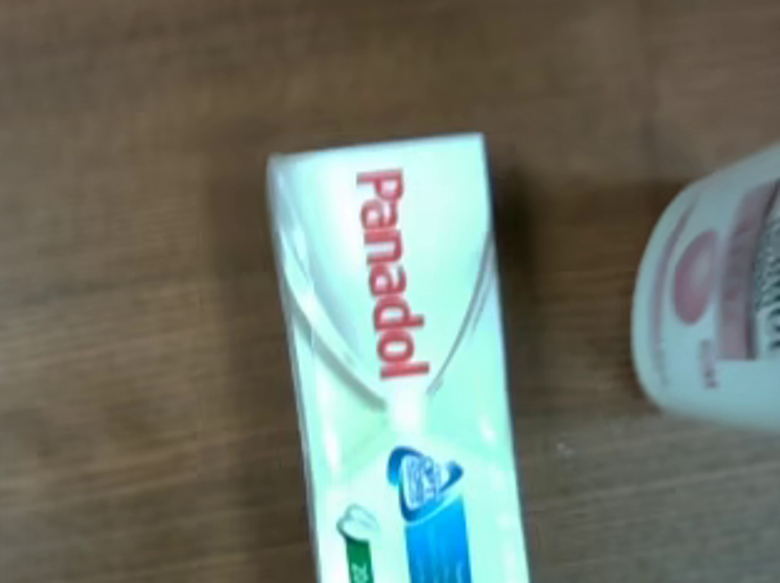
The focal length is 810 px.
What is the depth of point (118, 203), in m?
0.210
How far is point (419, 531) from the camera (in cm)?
18.9
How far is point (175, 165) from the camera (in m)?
0.210
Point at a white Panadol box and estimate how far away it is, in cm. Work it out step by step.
Pixel: (382, 205)
Opposite edges: (299, 413), (504, 388)
Apparent size = √((504 - 299)² + (413 - 388)²) = 207 px
Physical size ≈ 4.8 cm
Distance = focal length × physical size / apparent size = 810 × 4.8 / 207 = 18.8 cm
